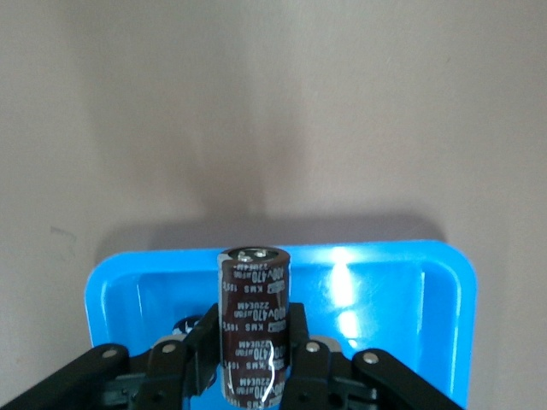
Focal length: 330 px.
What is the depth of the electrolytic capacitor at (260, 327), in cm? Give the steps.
Physical size ≈ 2.7 cm
Opposite edges: (218, 327), (287, 328)
Apparent size = sqrt((287 - 218)^2 + (328 - 327)^2) = 69 px
Distance from the camera = focal length * physical size / apparent size = 330 * 2.7 / 69 = 12.9 cm
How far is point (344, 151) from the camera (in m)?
0.231
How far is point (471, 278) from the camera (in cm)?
21.5
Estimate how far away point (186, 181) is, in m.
0.235
